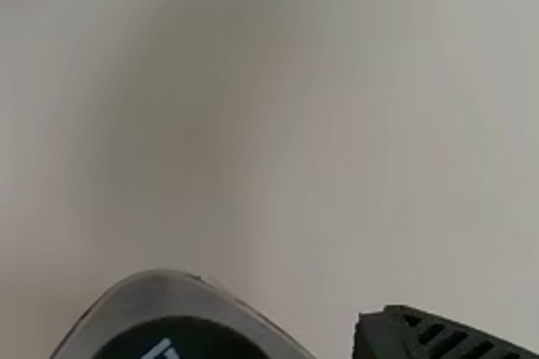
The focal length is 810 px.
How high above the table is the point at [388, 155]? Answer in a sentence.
It's 0.0 in up.
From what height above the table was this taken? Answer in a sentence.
The camera is at 11.5 in.
